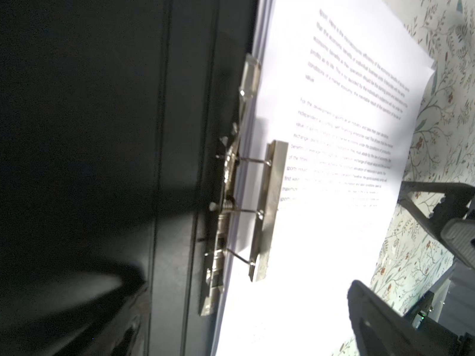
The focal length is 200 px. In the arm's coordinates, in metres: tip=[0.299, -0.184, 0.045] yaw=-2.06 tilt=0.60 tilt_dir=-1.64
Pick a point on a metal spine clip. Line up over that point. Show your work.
Metal spine clip: at (225, 208)
Spot straight below the gripper: (222, 262)
Offset right in the image ≈ 0.001 m
Offset up in the image ≈ 0.032 m
Image right, in the arm's axes = (cos(yaw), sin(yaw)) = (cos(-2.06), sin(-2.06)) = (-0.470, -0.883)
Image up, in the arm's axes = (-sin(yaw), cos(yaw)) = (0.883, -0.470)
Move = offset right × image right + offset up × image up = 0.001 × (-0.470, -0.883) + 0.032 × (0.883, -0.470) = (0.028, -0.016) m
Target = tip + move = (0.299, -0.184) + (0.028, -0.016) = (0.327, -0.200) m
Length of the move = √(0.028² + (-0.016)²) = 0.032 m
Lined up before moving (within 0.02 m)? 0.032 ≥ 0.02, so no
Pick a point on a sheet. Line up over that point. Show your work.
Sheet: at (348, 72)
Spot straight below the gripper: (222, 262)
Offset right in the image ≈ 0.097 m
Offset up in the image ≈ 0.106 m
Image right, in the arm's axes = (cos(yaw), sin(yaw)) = (cos(-2.06), sin(-2.06)) = (-0.470, -0.883)
Image up, in the arm's axes = (-sin(yaw), cos(yaw)) = (0.883, -0.470)
Move = offset right × image right + offset up × image up = 0.097 × (-0.470, -0.883) + 0.106 × (0.883, -0.470) = (0.048, -0.135) m
Target = tip + move = (0.299, -0.184) + (0.048, -0.135) = (0.347, -0.319) m
Length of the move = √(0.048² + (-0.135)²) = 0.143 m
Lined up before moving (within 0.02 m)? 0.143 ≥ 0.02, so no
